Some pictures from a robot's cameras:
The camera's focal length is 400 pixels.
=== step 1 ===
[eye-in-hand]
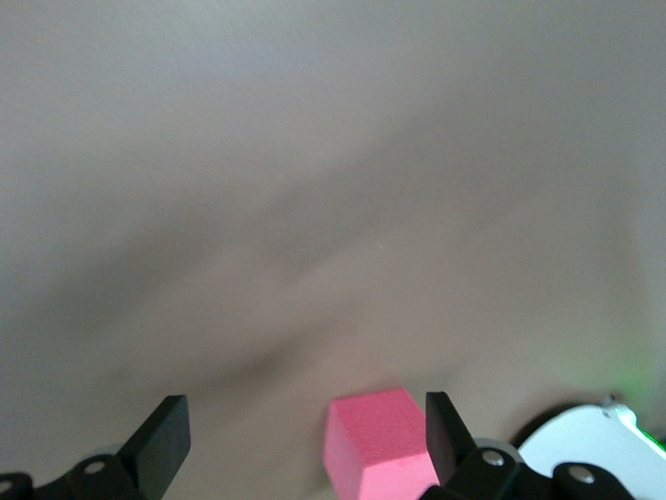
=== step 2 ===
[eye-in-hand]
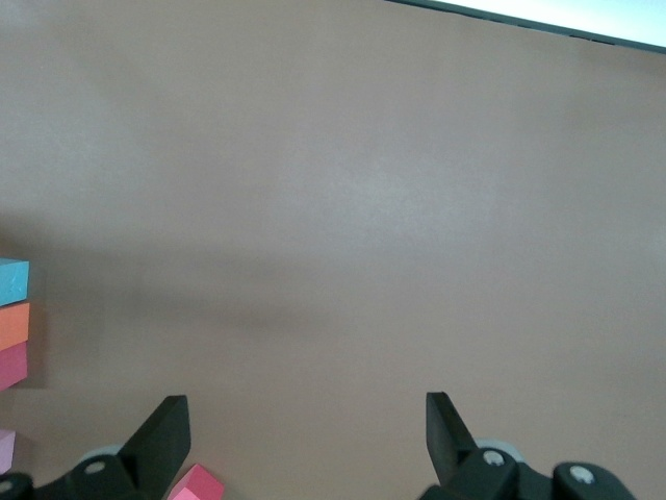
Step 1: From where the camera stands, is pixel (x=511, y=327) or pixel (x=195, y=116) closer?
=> Pixel (x=195, y=116).
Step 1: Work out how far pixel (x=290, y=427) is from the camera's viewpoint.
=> 0.275 meters.
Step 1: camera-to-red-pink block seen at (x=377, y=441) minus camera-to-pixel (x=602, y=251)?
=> -0.066 meters.
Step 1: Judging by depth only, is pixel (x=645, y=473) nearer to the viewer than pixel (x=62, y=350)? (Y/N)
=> N.
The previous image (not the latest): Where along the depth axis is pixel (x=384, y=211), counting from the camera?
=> 0.239 meters.
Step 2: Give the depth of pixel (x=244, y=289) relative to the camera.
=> 0.625 meters.
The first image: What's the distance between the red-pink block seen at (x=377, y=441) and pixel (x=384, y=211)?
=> 0.145 meters.
